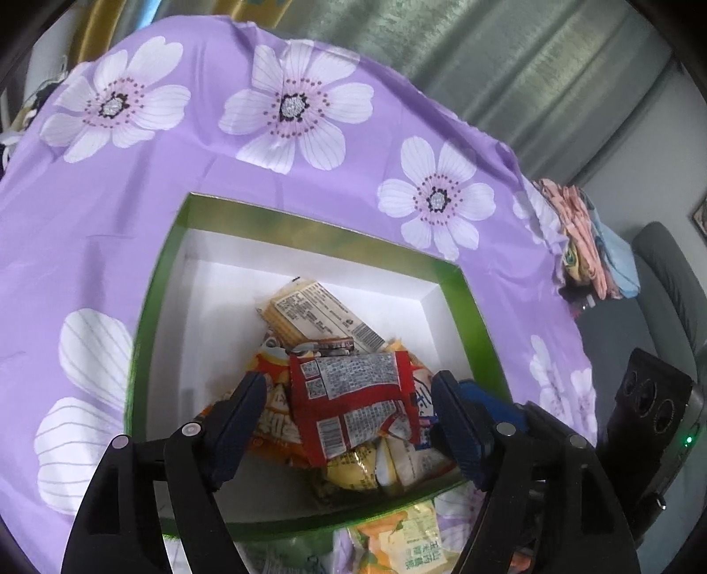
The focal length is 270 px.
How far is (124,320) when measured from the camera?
0.476 ft

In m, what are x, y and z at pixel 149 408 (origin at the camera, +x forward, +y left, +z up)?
(0.106, 0.106, -0.056)

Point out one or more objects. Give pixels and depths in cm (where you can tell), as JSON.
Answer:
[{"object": "grey sofa", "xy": [662, 283]}, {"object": "red snack packet", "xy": [353, 406], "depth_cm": 13.9}, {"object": "purple flowered tablecloth", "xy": [110, 212]}, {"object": "beige wafer packet", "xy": [318, 314], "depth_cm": 21.1}, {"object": "green box", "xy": [474, 309], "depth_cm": 25.1}]

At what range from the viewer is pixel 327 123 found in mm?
340

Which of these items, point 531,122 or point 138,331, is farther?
point 531,122

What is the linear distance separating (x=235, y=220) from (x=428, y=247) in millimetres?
319

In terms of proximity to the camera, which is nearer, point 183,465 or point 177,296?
point 183,465

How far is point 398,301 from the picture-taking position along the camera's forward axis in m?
0.303

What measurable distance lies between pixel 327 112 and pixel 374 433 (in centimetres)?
40.3

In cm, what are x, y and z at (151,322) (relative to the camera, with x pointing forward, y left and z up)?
(11.4, 10.4, -1.1)

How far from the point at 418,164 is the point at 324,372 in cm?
40.0

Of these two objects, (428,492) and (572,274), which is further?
(572,274)

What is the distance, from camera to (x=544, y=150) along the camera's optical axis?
831mm

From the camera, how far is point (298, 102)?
1.009 feet

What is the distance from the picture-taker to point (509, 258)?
1.631ft

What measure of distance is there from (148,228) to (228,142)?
0.218 meters

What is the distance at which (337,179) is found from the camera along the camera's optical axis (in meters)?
0.399

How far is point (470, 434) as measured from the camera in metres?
0.070
